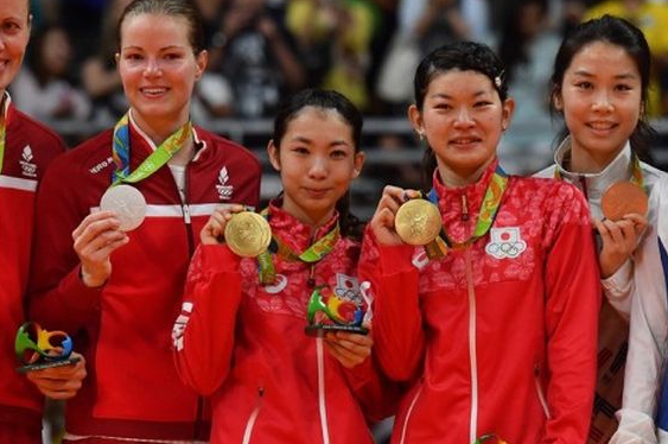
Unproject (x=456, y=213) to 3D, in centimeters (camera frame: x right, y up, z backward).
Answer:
(39, 3, -897)

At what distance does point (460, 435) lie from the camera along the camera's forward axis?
8.46 meters

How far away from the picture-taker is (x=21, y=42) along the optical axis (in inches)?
378

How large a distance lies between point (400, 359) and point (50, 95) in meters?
11.7

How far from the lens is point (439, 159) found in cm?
921

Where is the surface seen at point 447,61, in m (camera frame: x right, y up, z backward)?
(0.36, 0.51, -9.05)

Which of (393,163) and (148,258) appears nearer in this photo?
(148,258)

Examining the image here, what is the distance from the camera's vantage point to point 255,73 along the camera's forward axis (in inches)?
759

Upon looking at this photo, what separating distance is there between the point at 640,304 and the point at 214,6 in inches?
468

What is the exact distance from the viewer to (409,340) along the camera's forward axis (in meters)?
8.72

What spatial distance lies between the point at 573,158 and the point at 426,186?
1.74 ft

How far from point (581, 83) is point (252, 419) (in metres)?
1.61

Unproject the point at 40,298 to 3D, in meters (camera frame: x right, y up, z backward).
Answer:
(-0.98, -0.26, -9.48)

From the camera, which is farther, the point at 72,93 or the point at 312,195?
the point at 72,93

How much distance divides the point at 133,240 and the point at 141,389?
1.63ft

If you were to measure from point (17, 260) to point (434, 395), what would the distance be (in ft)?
5.38

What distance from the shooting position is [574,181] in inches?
375

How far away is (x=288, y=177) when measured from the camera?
9298 millimetres

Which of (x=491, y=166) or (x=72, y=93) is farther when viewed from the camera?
(x=72, y=93)

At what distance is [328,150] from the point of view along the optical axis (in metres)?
9.27

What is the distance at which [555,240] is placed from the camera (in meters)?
8.73
